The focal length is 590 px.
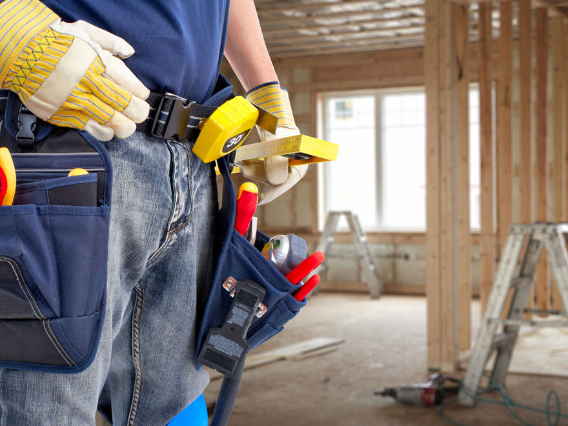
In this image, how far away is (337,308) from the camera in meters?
6.67

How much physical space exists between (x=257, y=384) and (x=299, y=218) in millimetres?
4570

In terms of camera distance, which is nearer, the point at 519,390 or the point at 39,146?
the point at 39,146

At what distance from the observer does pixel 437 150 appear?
3895 millimetres

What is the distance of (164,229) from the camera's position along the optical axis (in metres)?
0.81

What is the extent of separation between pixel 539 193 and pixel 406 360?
2.17 metres

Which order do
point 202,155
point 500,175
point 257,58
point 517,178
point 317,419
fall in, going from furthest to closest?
point 517,178 > point 500,175 > point 317,419 > point 257,58 > point 202,155

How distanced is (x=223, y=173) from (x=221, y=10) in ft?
0.84

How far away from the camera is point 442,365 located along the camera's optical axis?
401 cm

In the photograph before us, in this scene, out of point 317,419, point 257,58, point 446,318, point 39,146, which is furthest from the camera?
point 446,318

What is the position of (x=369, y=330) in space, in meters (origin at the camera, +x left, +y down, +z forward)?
(-0.79, 1.09, 5.42)

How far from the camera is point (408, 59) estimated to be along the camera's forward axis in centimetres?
752

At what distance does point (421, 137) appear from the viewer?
7.89 meters

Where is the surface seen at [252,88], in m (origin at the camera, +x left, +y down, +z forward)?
(0.06, -0.24, 1.11)

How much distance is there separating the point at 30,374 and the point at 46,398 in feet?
0.11

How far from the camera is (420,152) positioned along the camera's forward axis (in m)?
7.89

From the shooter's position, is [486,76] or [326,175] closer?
[486,76]

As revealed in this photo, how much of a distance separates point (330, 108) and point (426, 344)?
15.0 ft

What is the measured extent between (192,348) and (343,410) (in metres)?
2.59

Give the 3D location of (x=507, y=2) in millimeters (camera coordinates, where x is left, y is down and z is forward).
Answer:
(-1725, -1626, 4551)

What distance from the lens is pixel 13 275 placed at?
2.16ft

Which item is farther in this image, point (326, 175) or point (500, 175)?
point (326, 175)

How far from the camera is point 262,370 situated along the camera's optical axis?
4.12 meters
